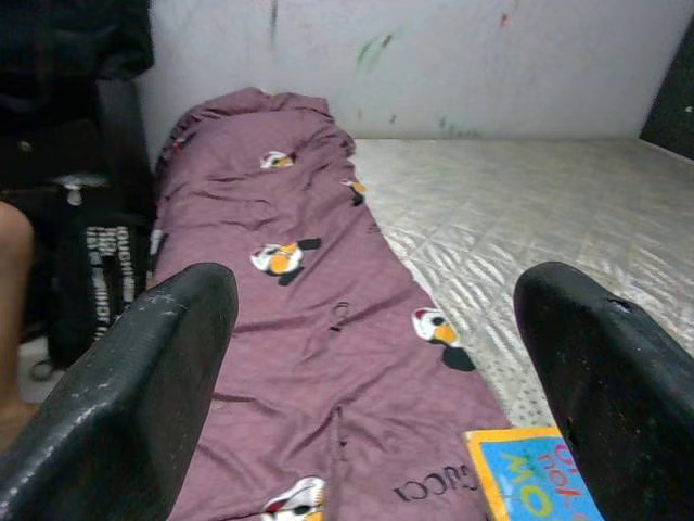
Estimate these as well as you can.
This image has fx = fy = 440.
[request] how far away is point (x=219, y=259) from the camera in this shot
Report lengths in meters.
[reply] 0.778 m
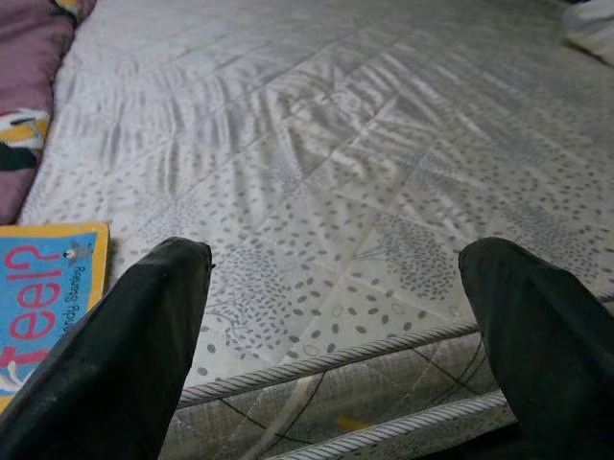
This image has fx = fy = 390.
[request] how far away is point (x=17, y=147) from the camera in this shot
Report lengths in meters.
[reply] 0.438 m
